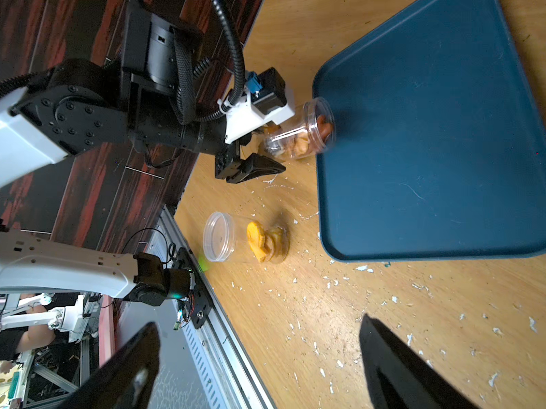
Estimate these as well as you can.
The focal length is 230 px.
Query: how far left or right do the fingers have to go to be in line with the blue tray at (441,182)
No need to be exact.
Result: 20 centimetres right to line up with the blue tray at (441,182).
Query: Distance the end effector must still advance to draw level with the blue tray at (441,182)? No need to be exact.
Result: Something like 17 centimetres.
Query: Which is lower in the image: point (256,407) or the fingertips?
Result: In the image, point (256,407) appears lower than the fingertips.
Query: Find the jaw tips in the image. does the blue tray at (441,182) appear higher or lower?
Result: In the image, the blue tray at (441,182) appears higher than the jaw tips.
